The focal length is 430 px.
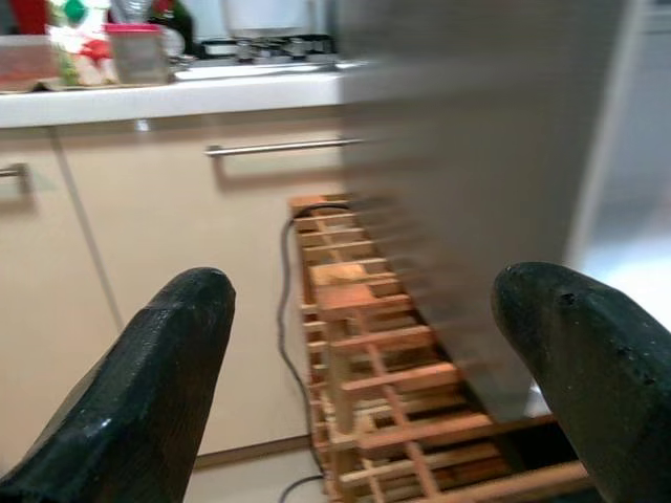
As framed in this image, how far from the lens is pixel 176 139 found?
1.867 feet

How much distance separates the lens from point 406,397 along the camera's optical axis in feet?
1.075

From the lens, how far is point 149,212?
0.607m

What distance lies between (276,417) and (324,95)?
2.048ft

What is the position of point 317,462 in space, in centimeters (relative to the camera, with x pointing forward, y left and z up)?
(93.8, 3.9, -48.0)

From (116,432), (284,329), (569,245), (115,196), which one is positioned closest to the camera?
(116,432)

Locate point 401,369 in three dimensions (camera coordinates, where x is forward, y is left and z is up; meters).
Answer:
(0.357, -0.056, -0.104)

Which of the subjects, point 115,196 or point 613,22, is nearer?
point 613,22

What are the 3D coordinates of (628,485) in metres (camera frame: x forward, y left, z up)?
(0.066, -0.046, -0.037)

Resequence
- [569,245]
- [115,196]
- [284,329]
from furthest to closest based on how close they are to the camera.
[284,329], [115,196], [569,245]

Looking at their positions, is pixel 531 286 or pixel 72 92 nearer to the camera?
pixel 531 286

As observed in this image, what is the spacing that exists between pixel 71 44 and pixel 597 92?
1.969 feet

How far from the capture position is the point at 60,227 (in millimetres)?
597

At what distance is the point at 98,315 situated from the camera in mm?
670

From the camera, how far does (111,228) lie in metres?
0.609

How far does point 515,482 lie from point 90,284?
2.046 feet

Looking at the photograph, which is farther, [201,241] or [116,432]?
[201,241]

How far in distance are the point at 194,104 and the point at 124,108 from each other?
0.281 ft

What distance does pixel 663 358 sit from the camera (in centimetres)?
6.0

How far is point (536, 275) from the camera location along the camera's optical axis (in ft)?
0.286

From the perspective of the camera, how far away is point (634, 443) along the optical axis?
63 mm

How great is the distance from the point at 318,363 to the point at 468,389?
18.88 inches

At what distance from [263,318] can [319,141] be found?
314 mm
